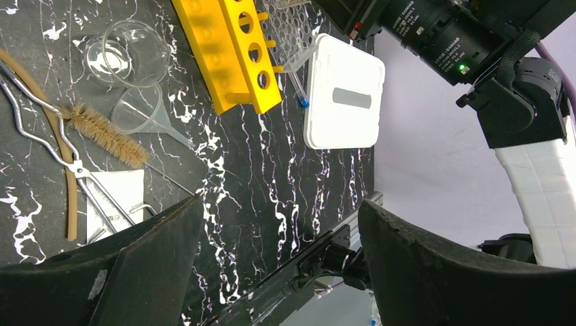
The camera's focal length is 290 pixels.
Q: Suppose a grasp at the current spot misses the funnel seen at x=138, y=111. Seen from the camera, which side of the empty grasp is the funnel seen at x=138, y=111 on, left or right?
A: left
Q: To make more packing room between the gripper and the brush seen at x=89, y=121, which direction should the brush seen at x=89, y=121 be pushed, as seen from the camera, right or left?
A: left
